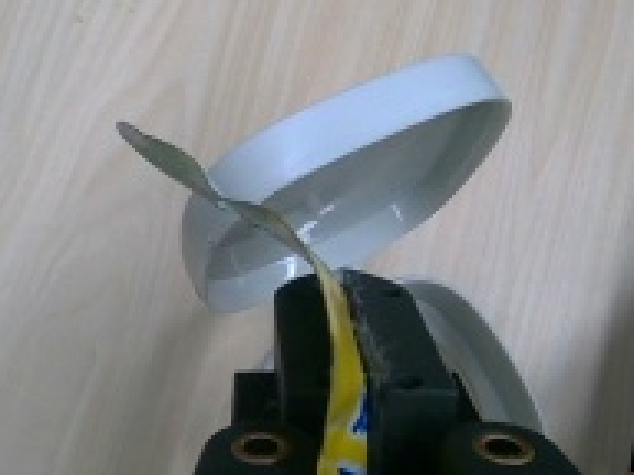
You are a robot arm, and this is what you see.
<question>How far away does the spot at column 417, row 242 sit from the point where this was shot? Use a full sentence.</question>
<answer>The estimated depth of the spot at column 417, row 242 from the camera is 324 mm.</answer>
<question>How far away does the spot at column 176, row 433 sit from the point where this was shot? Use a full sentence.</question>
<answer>The estimated depth of the spot at column 176, row 433 from the camera is 278 mm.</answer>
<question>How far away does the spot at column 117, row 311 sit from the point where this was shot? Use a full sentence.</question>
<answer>The estimated depth of the spot at column 117, row 311 from the camera is 290 mm.</answer>
